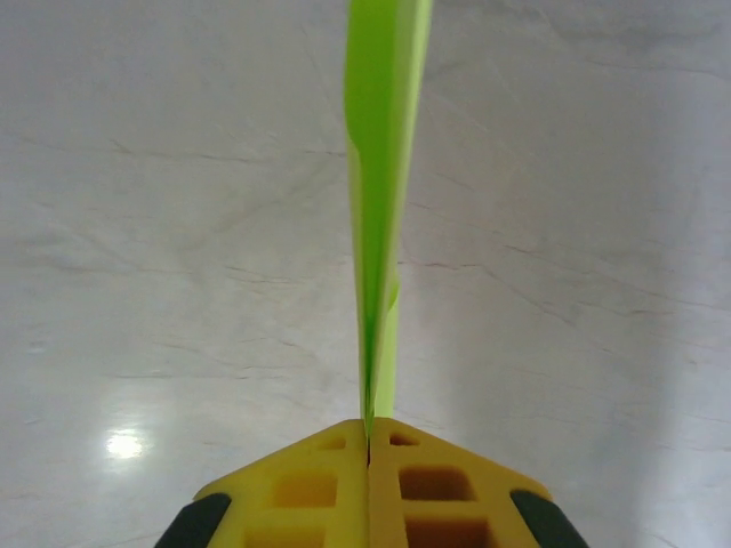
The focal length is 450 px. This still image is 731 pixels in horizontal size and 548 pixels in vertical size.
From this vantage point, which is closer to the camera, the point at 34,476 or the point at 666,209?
the point at 34,476

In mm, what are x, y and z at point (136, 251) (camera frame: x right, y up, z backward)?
(-97, 10, -194)

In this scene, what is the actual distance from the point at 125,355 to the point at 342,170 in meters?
0.13

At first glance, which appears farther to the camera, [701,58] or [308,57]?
[701,58]

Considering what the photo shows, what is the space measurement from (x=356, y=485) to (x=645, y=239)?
23.5 cm

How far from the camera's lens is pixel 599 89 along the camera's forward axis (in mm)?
221

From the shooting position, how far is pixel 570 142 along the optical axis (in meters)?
0.22

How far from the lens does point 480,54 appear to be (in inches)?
8.18

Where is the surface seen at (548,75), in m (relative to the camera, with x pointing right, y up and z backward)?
(0.091, 0.097, -0.215)

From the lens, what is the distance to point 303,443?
7.9 cm

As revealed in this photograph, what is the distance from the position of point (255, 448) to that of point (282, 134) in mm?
148

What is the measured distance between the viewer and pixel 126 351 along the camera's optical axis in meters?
0.20

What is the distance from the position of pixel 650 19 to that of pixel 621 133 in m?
0.06

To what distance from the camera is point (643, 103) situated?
226mm

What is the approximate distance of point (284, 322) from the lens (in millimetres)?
210

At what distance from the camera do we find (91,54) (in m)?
0.18
